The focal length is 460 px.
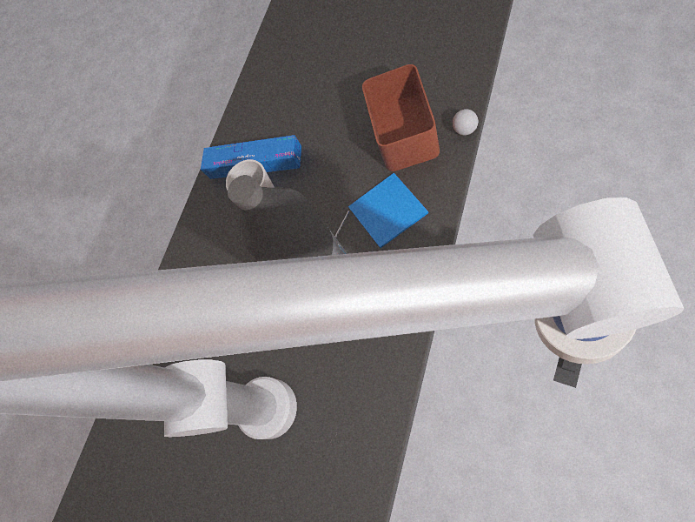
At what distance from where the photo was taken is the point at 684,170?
1.310 metres

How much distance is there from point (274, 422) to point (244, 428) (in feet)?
0.148

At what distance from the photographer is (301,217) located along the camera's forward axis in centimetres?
49.2

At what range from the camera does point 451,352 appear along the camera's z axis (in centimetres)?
131.2

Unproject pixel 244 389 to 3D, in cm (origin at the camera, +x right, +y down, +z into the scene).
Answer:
(-12.8, 16.0, 57.5)

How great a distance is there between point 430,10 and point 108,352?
864mm

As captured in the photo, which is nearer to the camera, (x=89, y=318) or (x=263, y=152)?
(x=89, y=318)

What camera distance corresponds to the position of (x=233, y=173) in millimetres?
761

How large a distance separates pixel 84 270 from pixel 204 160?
123.7 cm

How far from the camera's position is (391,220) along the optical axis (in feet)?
2.399

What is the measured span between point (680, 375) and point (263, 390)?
107.5 centimetres

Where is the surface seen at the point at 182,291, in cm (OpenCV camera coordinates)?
(-8.3, 1.5, 23.1)

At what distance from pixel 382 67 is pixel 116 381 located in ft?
2.313

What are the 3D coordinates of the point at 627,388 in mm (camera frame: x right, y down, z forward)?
(708, 321, 1165)

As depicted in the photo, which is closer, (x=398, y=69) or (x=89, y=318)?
(x=89, y=318)

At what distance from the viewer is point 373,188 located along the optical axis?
760mm

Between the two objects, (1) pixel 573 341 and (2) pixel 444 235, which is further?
(2) pixel 444 235

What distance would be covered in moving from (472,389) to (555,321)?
0.942 meters

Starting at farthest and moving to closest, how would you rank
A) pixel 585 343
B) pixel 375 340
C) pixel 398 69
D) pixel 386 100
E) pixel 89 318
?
pixel 386 100 → pixel 398 69 → pixel 375 340 → pixel 585 343 → pixel 89 318

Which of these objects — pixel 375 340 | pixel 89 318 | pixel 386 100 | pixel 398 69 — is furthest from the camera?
pixel 386 100

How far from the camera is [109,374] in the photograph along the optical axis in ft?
1.195

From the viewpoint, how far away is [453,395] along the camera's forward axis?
4.170ft

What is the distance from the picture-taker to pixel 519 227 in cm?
138.4
